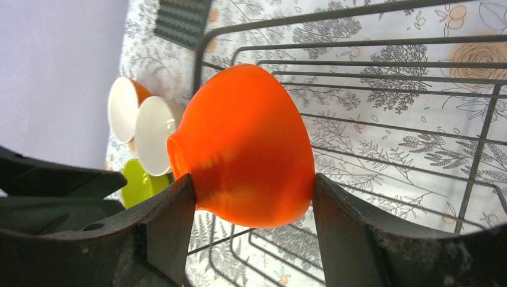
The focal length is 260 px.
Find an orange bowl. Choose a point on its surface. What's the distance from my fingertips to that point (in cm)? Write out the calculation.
Where the fingertips would meet: pixel (254, 178), depth ≈ 14.9 cm
Orange bowl: pixel (245, 144), depth ≈ 12.7 cm
Forward = object depth - fingertip depth = 12.7 - 14.9 = -2.2 cm
Right of the fingertips ≈ -0.4 cm
Down from the fingertips ≈ -1.9 cm
Distance = sqrt(forward^2 + right^2 + down^2) = sqrt((-2.2)^2 + (-0.4)^2 + (-1.9)^2) = 2.9 cm
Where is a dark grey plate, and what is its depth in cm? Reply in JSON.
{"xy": [182, 20], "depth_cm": 41.0}
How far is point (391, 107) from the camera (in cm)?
23.6
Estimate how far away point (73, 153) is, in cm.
63.4
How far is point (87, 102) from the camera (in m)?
0.607
